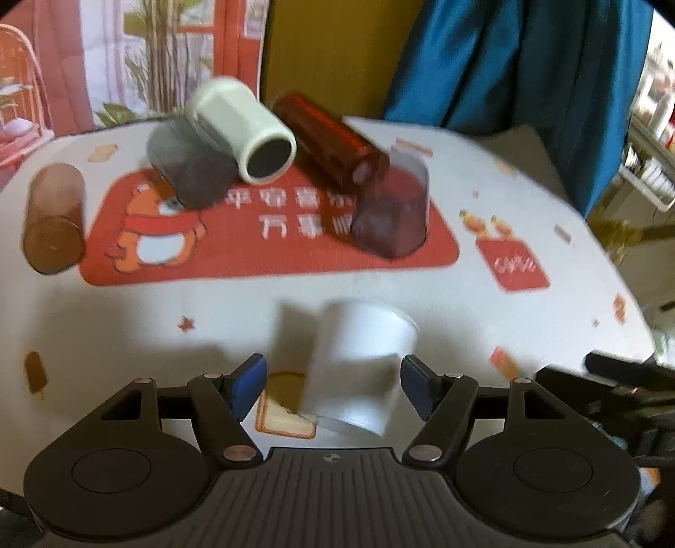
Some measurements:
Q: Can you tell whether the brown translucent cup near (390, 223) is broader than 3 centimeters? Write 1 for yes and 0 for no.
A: 1
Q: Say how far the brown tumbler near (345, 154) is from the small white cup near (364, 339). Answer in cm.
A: 21.9 centimeters
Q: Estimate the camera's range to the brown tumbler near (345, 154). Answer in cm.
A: 29.8 centimeters
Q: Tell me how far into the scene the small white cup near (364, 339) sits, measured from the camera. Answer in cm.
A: 14.4 centimeters
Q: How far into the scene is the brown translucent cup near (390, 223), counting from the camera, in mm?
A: 248 millimeters
